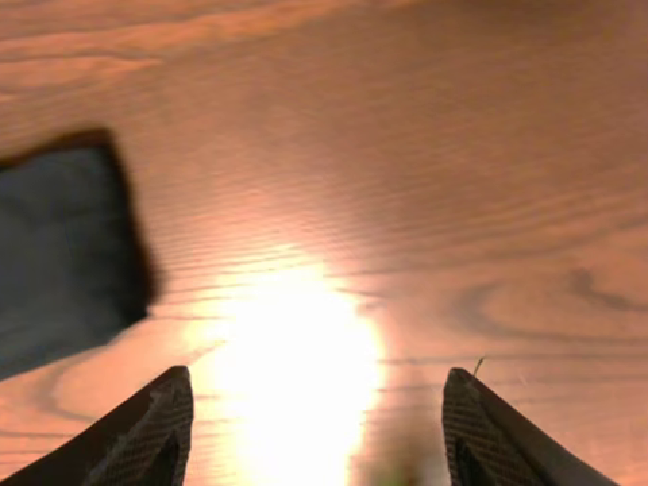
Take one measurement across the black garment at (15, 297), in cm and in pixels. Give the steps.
Real size ≈ 13.6 cm
Endpoints: (3, 171), (22, 370)
Apparent size = sqrt((22 - 3)^2 + (370 - 171)^2) = 200 px
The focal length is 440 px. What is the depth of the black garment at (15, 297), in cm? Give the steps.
Distance = focal length * real size / apparent size = 440 * 13.6 / 200 = 29.9 cm
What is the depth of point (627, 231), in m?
0.275
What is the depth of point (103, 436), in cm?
6.3
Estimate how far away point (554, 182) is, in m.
0.272
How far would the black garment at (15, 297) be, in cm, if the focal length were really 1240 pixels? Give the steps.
Distance = focal length * real size / apparent size = 1240 * 13.6 / 200 = 84.3 cm
